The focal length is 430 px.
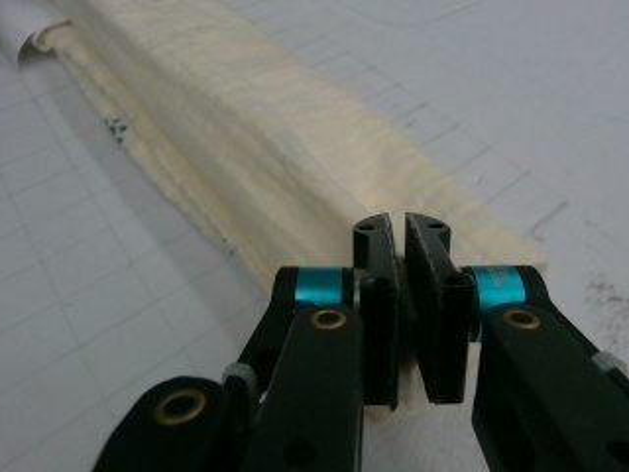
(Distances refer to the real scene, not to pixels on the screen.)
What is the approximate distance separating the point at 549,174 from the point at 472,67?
79mm

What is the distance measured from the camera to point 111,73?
210 mm

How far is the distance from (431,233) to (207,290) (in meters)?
0.081

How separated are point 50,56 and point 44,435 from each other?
0.644ft

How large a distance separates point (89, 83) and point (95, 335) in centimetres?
13.5

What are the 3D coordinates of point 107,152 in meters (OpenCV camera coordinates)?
(-0.086, -0.035, 0.186)

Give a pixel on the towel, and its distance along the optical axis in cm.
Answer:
(262, 138), 13.0 cm

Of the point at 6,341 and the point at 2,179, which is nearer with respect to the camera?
the point at 6,341

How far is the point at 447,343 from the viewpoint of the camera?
0.250 feet

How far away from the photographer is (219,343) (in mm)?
131

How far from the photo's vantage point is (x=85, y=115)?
0.202m

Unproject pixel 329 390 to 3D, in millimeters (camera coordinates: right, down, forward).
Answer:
(2, 20, 54)

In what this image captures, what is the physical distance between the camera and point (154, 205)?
0.547ft

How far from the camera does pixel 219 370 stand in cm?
12.6

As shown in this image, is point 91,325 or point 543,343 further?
point 91,325

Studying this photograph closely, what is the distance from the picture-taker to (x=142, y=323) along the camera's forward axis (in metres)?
0.137

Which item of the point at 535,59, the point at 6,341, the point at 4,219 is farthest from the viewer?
the point at 535,59

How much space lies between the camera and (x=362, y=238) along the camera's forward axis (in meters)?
0.094
